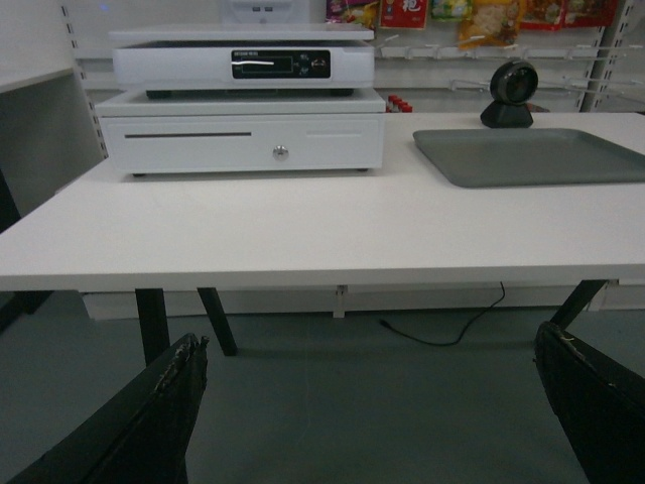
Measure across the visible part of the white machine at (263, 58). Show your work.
Physical size ≈ 35.3 cm
Edges: (114, 61), (373, 57)
Size in the image = sqrt((373 - 114)^2 + (61 - 57)^2) = 259 px
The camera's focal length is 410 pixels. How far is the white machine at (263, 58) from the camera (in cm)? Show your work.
Distance = focal length * physical size / size in the image = 410 * 35.3 / 259 = 55.9 cm
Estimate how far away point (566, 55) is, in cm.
142.6
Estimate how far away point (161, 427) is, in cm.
7.9
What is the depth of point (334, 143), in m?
0.61
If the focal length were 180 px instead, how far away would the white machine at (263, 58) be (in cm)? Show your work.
Distance = focal length * physical size / size in the image = 180 * 35.3 / 259 = 24.5 cm
